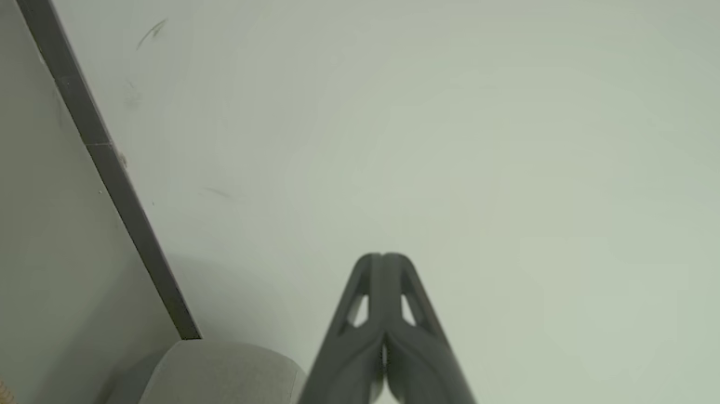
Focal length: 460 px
<question>what is distance of the point at x=568, y=93 to the camera
Give it in m. Answer in JSON.</question>
<answer>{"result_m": 0.414}</answer>
<question>In this picture, how far from the camera is the point at x=273, y=4? Give it in m. Answer in JSON.</question>
<answer>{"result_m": 0.429}</answer>
<question>The point at x=665, y=42 — depth? Give it in m. Answer in JSON.</question>
<answer>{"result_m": 0.385}</answer>
<question>What's the distance from my viewpoint to the point at x=590, y=108? Give it in m. Answer in JSON.</question>
<answer>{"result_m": 0.416}</answer>
<question>What is the depth value of the point at x=394, y=43? Give it in m. Answer in JSON.</question>
<answer>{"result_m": 0.424}</answer>
